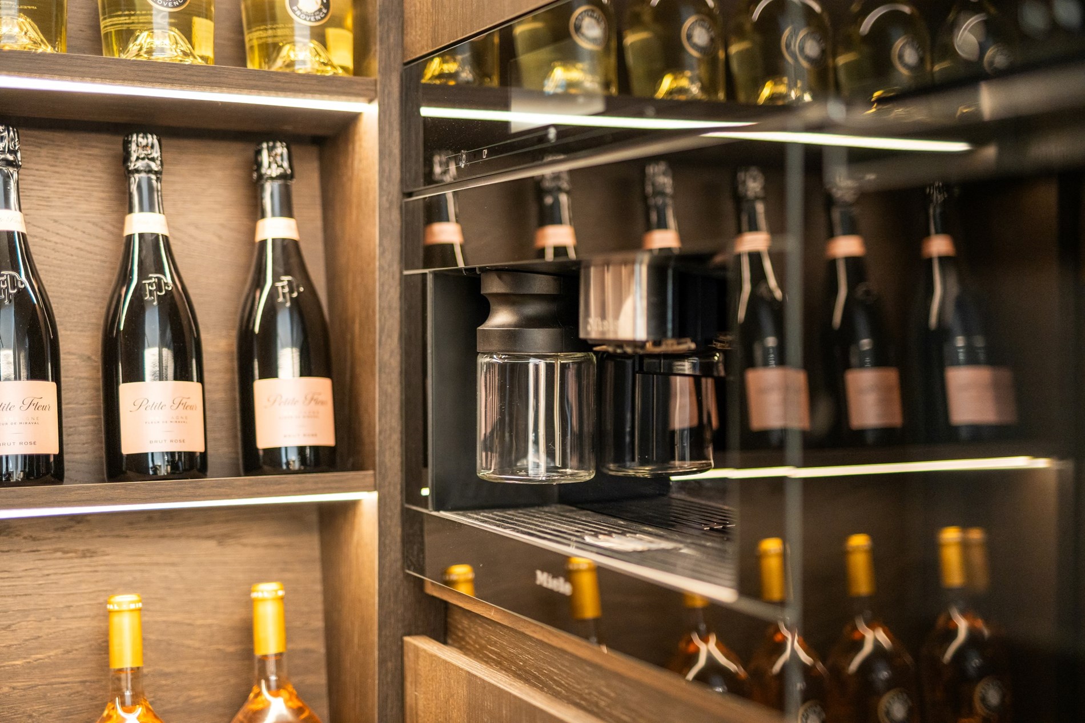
- Longest side of the wine bottle at <151, 342> — how long in m?
- about 0.30 m
- width of the wine bottle at <151, 342> in m?
- about 0.08 m
- Give me the range from the camera to the wine bottle at <151, 342>. In m, please.
- about 1.41 m
